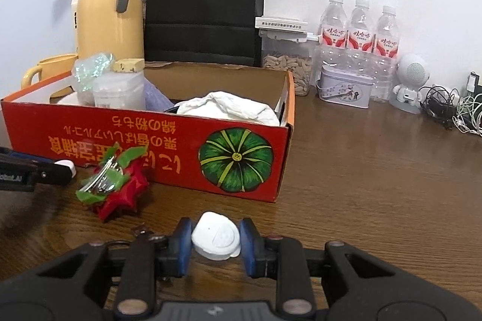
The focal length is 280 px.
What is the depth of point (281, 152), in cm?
20.9
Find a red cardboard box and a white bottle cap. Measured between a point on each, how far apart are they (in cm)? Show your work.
Red cardboard box: at (231, 157), depth ≈ 22.1 cm
White bottle cap: at (216, 238), depth ≈ 12.0 cm
Offset in the image plane ≈ 3.7 cm
Depth offset = 22.1 − 12.0 = 10.1 cm
Straight-line distance = √(offset in the image plane² + depth offset²) = √(3.7² + 10.1²) = 10.8 cm
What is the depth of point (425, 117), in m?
0.503
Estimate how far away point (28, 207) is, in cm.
21.2
